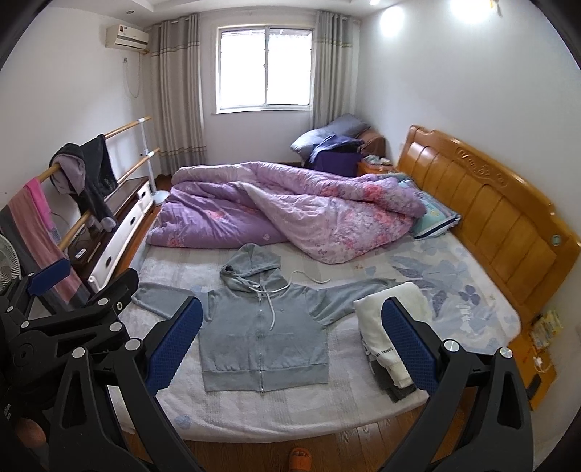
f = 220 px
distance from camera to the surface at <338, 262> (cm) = 111.0
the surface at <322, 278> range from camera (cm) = 103.3
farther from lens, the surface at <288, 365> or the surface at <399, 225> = surface at <399, 225>
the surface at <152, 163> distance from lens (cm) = 276.2
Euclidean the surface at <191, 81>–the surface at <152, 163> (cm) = 133.0
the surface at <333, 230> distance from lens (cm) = 114.9
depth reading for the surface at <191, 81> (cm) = 228.6
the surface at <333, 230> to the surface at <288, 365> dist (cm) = 70.7
